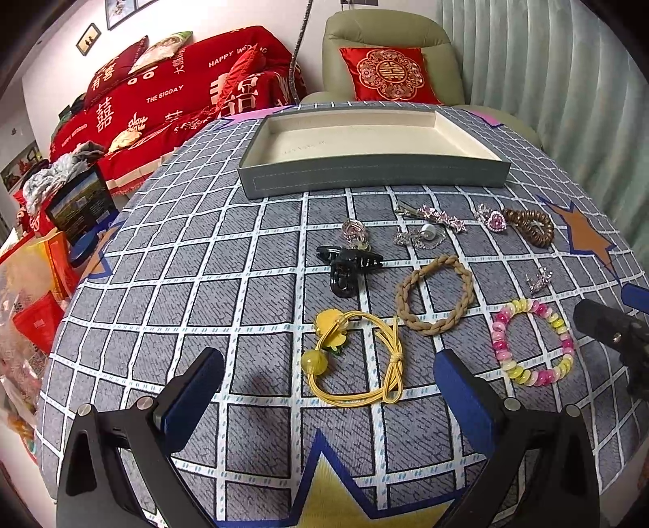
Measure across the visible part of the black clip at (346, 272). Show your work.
Actual size ≈ 3.0 cm
Opposite edges: (343, 297), (350, 249)
Apparent size = √((350 - 343)² + (297 - 249)²) = 49 px
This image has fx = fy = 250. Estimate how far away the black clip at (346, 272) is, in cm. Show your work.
Depth = focal length × actual size / apparent size = 250 × 3.0 / 49 = 15.3 cm
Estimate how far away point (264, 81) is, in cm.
71.2
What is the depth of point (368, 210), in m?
0.202
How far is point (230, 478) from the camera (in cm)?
8.7
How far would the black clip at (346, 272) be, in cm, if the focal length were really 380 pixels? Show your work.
Depth = focal length × actual size / apparent size = 380 × 3.0 / 49 = 23.3 cm
